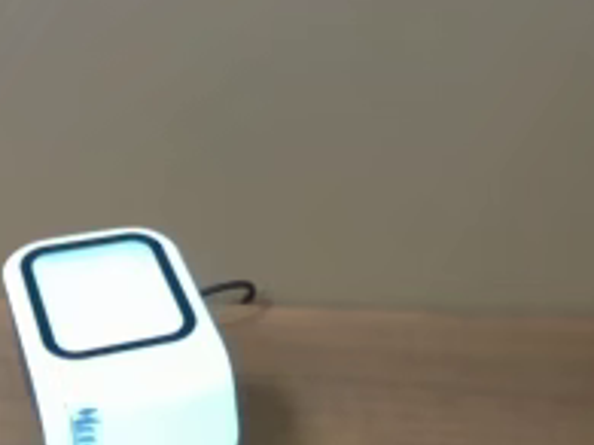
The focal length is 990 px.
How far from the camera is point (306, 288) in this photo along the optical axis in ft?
2.088

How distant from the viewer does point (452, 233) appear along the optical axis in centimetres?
61.1

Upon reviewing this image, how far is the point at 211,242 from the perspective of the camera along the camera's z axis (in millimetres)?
633

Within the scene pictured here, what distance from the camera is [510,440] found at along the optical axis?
482mm

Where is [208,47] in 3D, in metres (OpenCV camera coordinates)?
(-0.052, -0.101, 0.591)

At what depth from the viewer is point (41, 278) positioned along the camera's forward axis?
0.482 m

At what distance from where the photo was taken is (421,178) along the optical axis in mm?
602

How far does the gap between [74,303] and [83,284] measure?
0.014 meters

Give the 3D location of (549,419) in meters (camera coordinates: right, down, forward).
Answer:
(0.129, 0.101, 0.500)

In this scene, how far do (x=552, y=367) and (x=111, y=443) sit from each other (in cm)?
25.7

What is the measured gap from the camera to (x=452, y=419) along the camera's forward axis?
502 mm

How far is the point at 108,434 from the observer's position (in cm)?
43.1

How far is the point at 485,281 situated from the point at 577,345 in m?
0.071

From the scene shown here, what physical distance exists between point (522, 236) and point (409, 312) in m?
0.083
